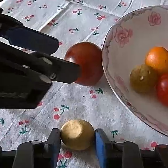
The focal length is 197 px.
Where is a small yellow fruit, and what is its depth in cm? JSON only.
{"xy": [77, 134], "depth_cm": 14.3}
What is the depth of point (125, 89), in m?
0.175
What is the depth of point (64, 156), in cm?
16.4
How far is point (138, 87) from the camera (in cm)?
17.4
